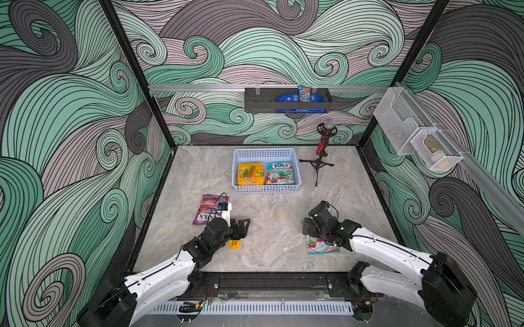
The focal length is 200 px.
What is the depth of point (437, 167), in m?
0.659
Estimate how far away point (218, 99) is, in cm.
105.0
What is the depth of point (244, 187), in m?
0.968
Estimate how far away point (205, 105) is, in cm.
106.7
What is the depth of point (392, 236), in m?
0.882
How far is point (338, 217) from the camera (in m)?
0.701
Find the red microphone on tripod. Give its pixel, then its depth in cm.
(328, 128), 96.1 cm
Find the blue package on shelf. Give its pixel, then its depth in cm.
(287, 97), 95.0 cm
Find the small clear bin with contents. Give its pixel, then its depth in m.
(436, 152), 0.652 m
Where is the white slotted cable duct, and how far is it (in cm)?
(342, 308), 70.7 cm
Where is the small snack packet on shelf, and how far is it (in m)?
(304, 91), 0.929 m
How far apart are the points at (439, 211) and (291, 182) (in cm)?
58.2
